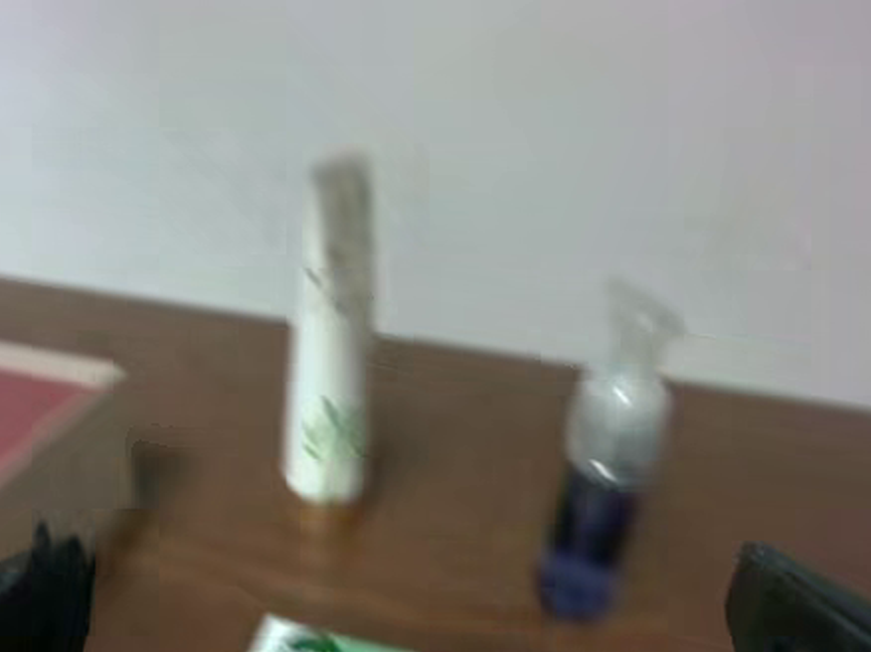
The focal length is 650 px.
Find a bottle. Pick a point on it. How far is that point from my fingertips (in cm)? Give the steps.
Where the fingertips would meet: pixel (406, 591), depth ≈ 9.5 cm
Bottle: pixel (619, 410), depth ≈ 29.6 cm
Ahead = object depth - fingertip depth = 29.6 - 9.5 = 20.1 cm
Right of the fingertips ≈ 9.7 cm
Down from the fingertips ≈ -0.9 cm
Distance = √(ahead² + right² + down²) = √(20.1² + 9.7² + (-0.9)²) = 22.3 cm
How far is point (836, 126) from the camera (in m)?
0.507
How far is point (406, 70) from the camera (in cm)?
53.4
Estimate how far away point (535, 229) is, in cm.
57.4
